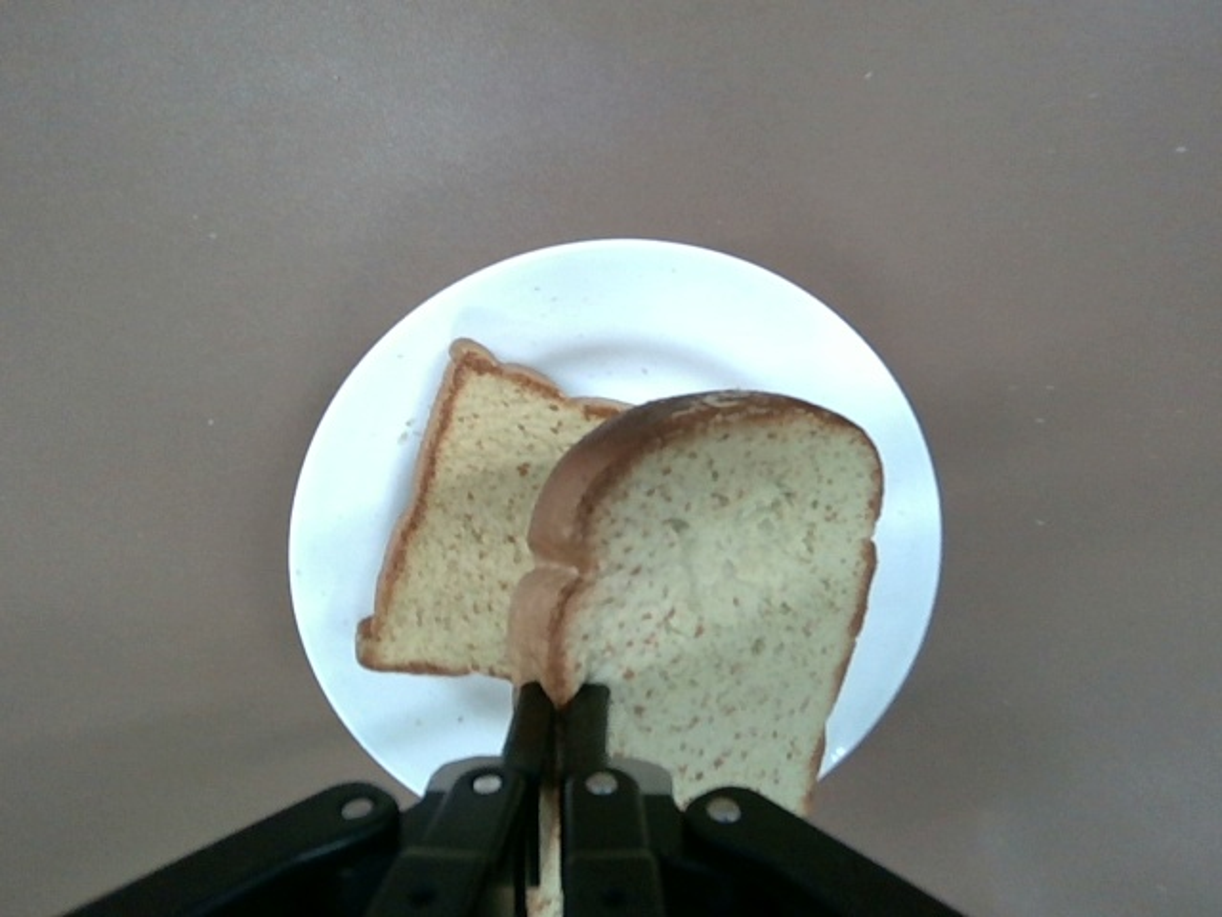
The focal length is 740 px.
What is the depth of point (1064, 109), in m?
0.259
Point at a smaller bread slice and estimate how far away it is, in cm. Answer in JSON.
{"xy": [503, 421], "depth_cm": 23.0}
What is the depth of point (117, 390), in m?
0.260
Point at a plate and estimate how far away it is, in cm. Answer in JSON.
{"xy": [631, 319], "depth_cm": 24.3}
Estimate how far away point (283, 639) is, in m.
0.285
